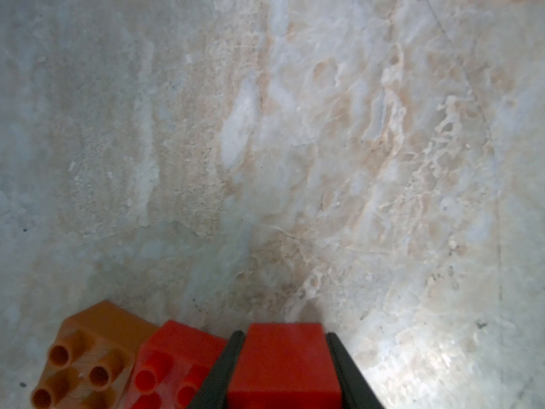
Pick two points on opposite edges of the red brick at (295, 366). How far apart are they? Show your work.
True size ≈ 3.1 cm
Edges: (236, 366), (333, 366)
Apparent size = 333 - 236 = 97 px
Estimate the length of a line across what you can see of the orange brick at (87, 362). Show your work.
True size ≈ 3.0 cm
Edges: (52, 344), (125, 383)
Apparent size = sqrt((125 - 52)^2 + (383 - 344)^2) = 83 px
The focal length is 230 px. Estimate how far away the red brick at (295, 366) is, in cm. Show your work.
Distance from the camera = focal length * true size / apparent size = 230 * 3.1 / 97 = 7.4 cm
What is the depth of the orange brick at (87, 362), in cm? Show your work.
Distance from the camera = focal length * true size / apparent size = 230 * 3.0 / 83 = 8.3 cm
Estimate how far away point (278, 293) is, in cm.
10.2
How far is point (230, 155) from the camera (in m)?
0.10
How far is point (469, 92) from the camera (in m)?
0.10
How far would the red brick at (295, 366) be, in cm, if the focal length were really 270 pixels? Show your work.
Distance from the camera = focal length * true size / apparent size = 270 * 3.1 / 97 = 8.6 cm
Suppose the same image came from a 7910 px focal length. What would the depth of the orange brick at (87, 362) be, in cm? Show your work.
Distance from the camera = focal length * true size / apparent size = 7910 * 3.0 / 83 = 285.9 cm
